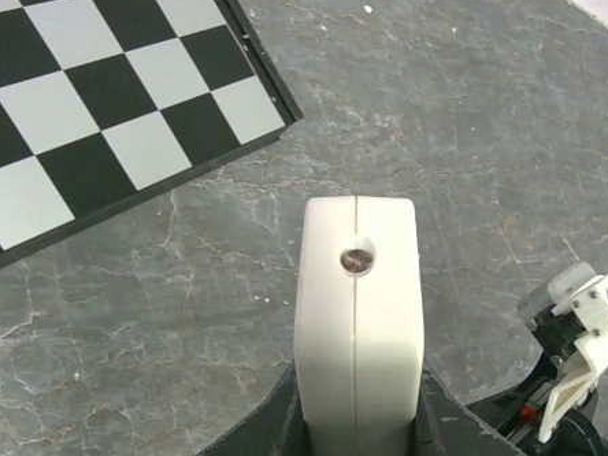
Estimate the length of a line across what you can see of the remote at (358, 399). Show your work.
Actual span ≈ 2.0 cm
Opposite edges: (300, 399), (418, 399)
Apparent span = 418 − 300 = 118 px
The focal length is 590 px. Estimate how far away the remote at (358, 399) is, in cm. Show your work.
Depth = focal length × actual span ÷ apparent span = 590 × 2.0 ÷ 118 = 10.0 cm
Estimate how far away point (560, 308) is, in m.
0.256
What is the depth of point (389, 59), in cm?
48.9
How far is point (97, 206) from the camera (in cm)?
30.0
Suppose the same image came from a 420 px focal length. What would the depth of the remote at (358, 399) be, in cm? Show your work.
Depth = focal length × actual span ÷ apparent span = 420 × 2.0 ÷ 118 = 7.1 cm
